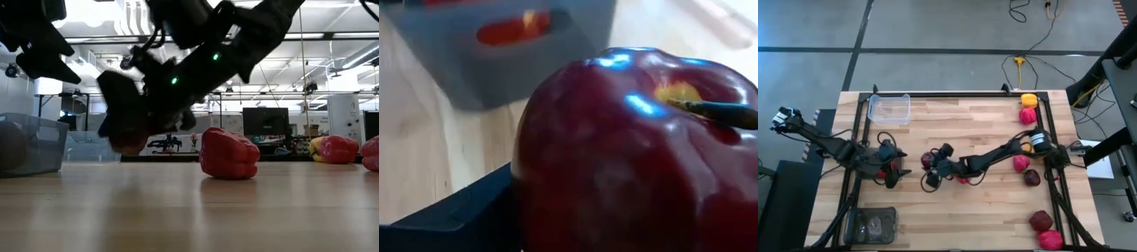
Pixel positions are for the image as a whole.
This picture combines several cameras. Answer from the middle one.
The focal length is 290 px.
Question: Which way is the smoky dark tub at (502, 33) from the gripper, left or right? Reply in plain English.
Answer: In this image, the smoky dark tub at (502, 33) sits on the gripper's left.

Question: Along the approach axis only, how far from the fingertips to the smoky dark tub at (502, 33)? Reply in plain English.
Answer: Counting only the direction the gripper points, the smoky dark tub at (502, 33) is ahead of the jaw tips by 7.1 centimeters.

